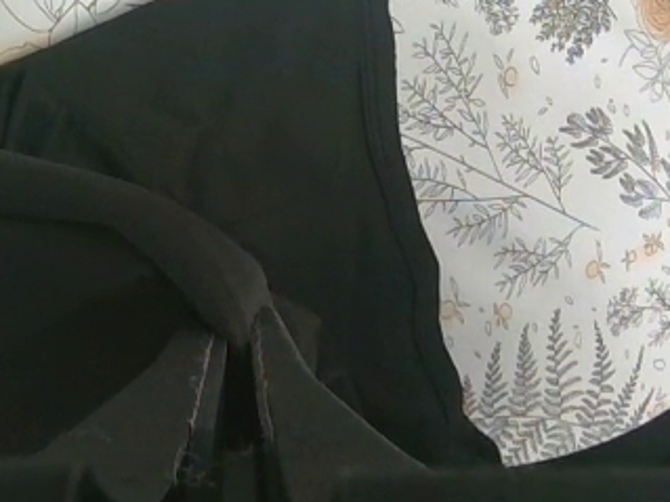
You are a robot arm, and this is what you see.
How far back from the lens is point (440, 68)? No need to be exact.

313 mm

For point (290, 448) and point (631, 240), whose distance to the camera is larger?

Point (631, 240)

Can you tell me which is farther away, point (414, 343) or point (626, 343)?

Point (626, 343)

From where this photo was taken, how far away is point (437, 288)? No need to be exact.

333 mm

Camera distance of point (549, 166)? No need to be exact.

359 mm

